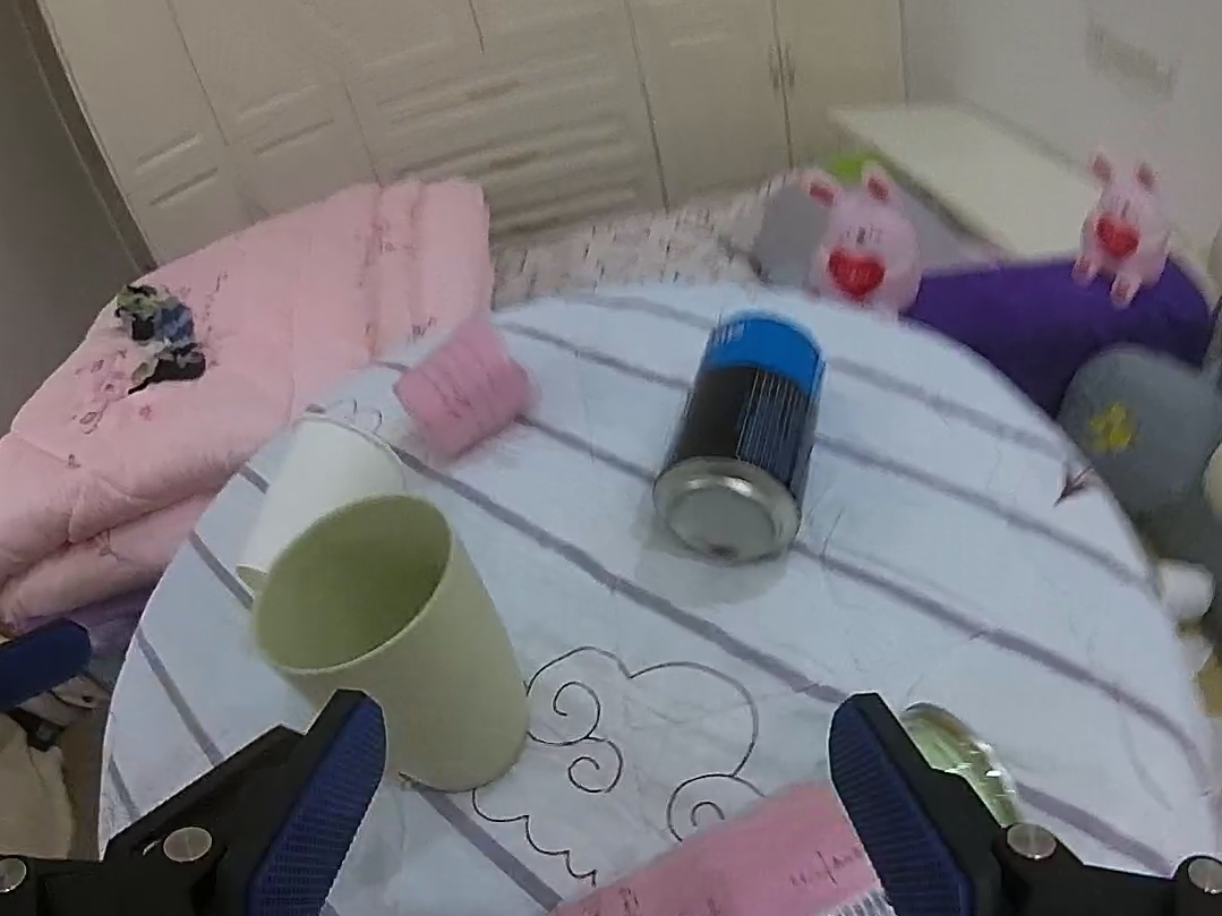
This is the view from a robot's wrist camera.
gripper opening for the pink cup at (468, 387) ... 6.4 centimeters
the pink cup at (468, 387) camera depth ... 37.4 centimeters
